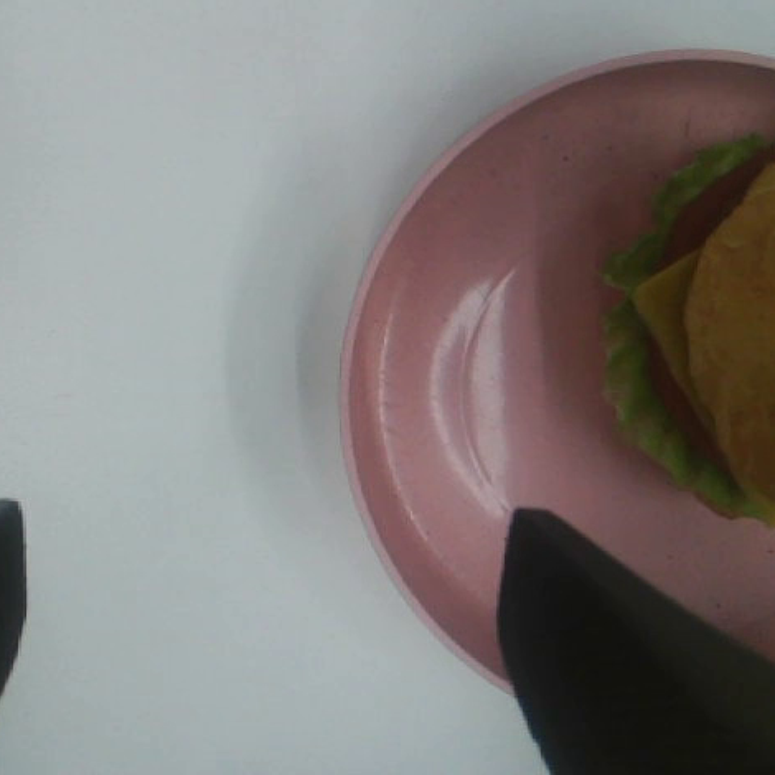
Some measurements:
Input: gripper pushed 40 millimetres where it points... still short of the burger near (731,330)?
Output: Yes
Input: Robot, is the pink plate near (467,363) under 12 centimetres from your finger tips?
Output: No
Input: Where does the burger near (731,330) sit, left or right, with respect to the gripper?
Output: Right
